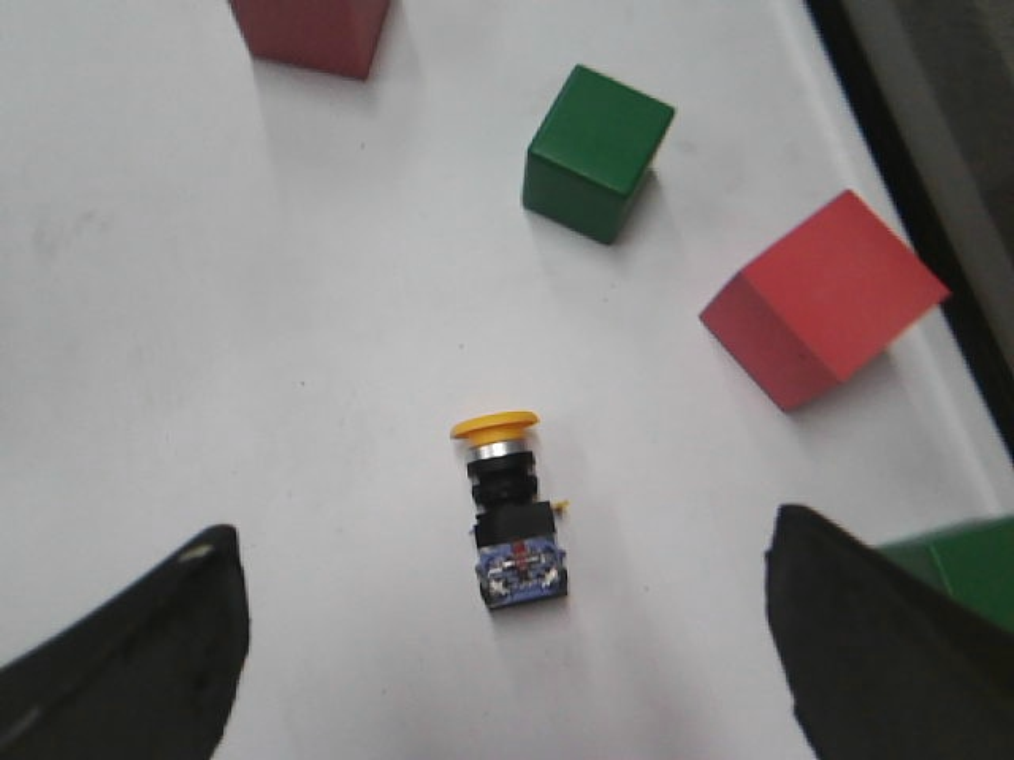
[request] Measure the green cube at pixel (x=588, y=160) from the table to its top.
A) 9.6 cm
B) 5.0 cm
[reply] B
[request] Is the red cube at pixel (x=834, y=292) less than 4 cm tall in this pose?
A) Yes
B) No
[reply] B
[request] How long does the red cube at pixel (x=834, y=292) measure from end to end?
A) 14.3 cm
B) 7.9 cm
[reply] B
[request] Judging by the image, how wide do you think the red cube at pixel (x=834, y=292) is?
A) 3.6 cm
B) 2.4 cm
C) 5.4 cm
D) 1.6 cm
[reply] C
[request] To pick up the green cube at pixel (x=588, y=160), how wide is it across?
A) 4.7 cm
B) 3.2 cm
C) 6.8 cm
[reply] A
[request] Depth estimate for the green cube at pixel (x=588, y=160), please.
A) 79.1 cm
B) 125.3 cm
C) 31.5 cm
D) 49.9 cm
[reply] C
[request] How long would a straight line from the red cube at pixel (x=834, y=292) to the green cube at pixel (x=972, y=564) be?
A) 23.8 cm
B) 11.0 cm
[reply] B
